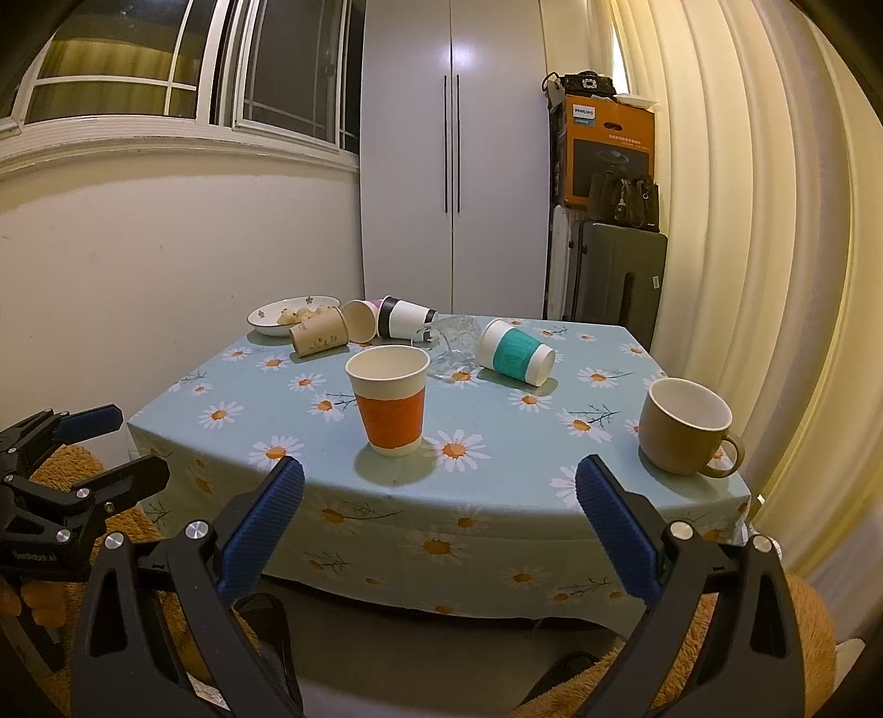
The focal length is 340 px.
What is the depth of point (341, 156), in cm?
140.2
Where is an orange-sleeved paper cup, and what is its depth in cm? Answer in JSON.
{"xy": [390, 406], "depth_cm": 28.9}
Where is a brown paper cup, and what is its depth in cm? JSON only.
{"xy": [320, 336], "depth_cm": 52.0}
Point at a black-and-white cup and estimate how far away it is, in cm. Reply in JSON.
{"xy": [407, 319], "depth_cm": 55.5}
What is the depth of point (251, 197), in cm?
88.2
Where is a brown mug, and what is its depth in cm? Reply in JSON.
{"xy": [687, 427], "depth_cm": 23.4}
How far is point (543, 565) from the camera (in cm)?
28.0
